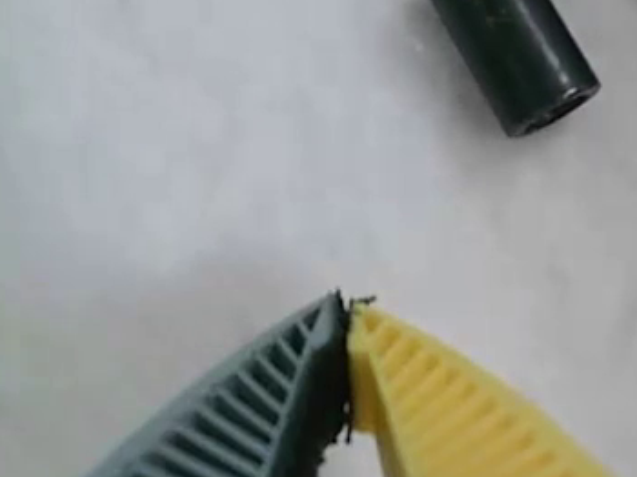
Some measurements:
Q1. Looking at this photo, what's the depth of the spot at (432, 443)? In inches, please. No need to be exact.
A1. 4 inches

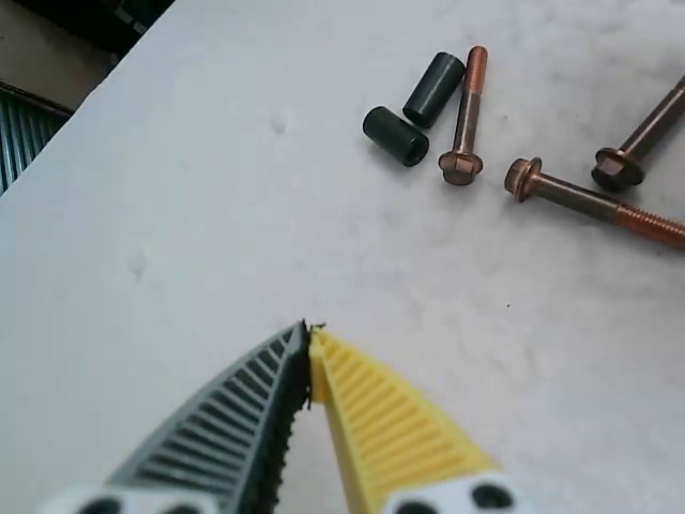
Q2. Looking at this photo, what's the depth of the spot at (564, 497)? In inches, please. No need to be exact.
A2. 7 inches

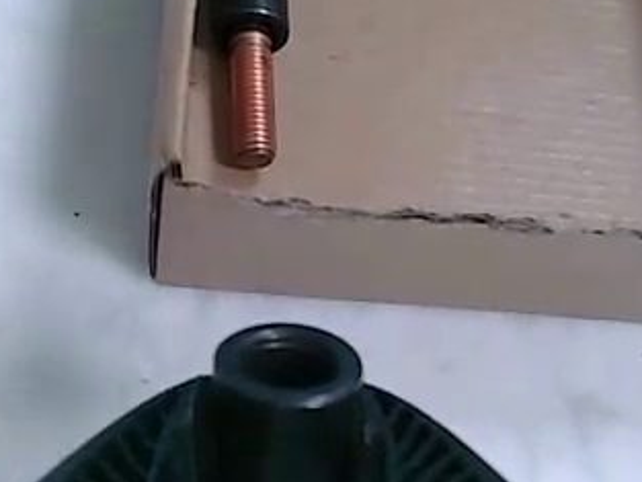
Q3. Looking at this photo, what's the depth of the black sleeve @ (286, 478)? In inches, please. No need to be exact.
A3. 5 inches

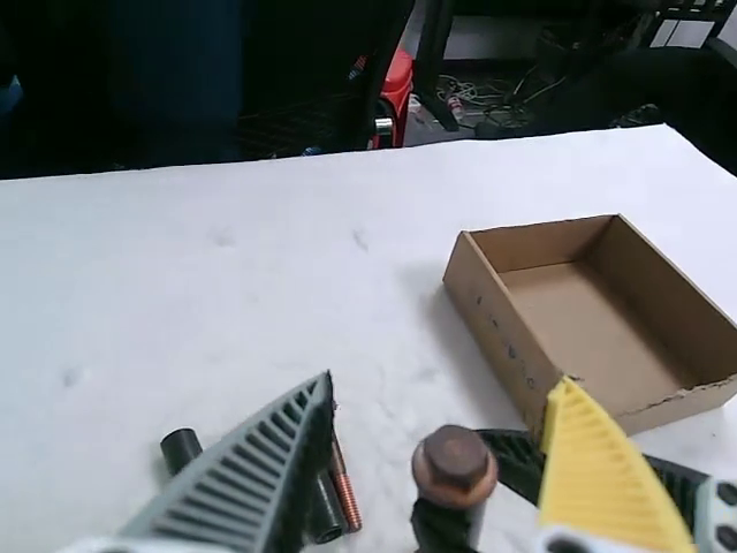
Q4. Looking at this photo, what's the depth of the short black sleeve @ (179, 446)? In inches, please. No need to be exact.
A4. 12 inches

